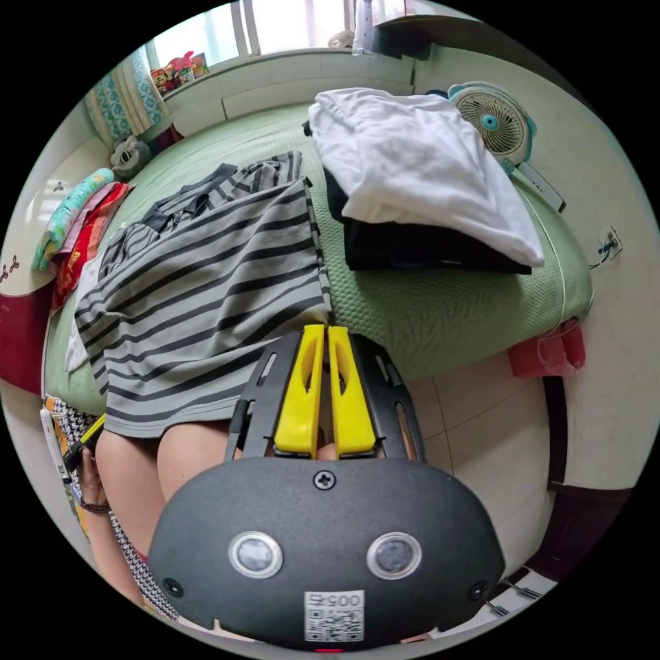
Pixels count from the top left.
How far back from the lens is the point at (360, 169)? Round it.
Roughly 9 centimetres.
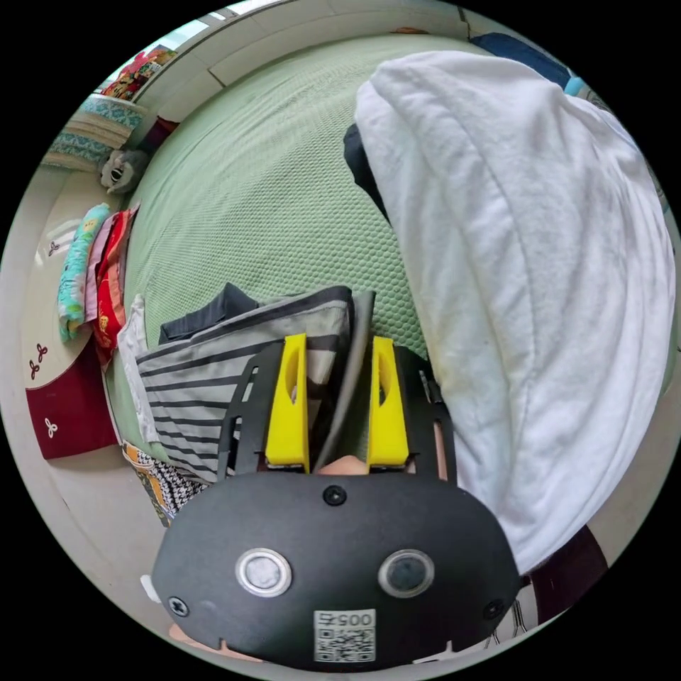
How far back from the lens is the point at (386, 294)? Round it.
Roughly 18 centimetres.
